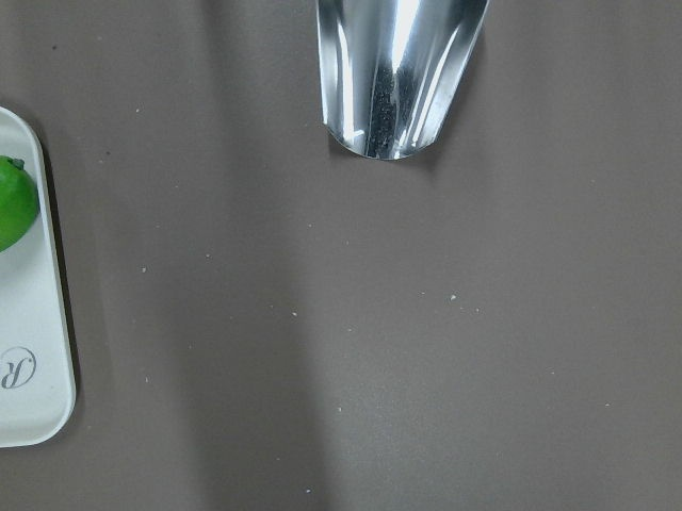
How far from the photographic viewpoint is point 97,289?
12.97 inches

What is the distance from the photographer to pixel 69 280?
330 mm

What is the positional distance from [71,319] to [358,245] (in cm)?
19.9

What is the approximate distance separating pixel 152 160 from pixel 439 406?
0.815 ft

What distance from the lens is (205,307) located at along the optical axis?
1.075 ft

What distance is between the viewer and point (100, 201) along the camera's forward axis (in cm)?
32.5

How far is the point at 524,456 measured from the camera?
0.326m

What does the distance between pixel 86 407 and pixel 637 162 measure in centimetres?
39.6

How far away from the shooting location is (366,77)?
0.291 metres

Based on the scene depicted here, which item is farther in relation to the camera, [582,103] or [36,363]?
[36,363]

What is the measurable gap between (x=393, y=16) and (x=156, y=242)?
0.204 m

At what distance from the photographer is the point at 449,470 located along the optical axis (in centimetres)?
32.9

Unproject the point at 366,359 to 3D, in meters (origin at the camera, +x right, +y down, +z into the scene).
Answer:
(0.016, 0.070, 0.326)

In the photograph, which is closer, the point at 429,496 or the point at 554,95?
the point at 554,95

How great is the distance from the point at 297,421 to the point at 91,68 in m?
0.269

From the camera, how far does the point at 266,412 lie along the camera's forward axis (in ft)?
1.086

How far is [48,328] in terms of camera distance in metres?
0.331

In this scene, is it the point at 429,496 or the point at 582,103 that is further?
the point at 429,496

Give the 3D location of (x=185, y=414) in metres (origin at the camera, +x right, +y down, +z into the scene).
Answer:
(-0.106, 0.109, 0.333)

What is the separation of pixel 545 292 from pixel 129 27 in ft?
1.045

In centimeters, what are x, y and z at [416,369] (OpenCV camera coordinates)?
(4.9, 7.7, 32.5)
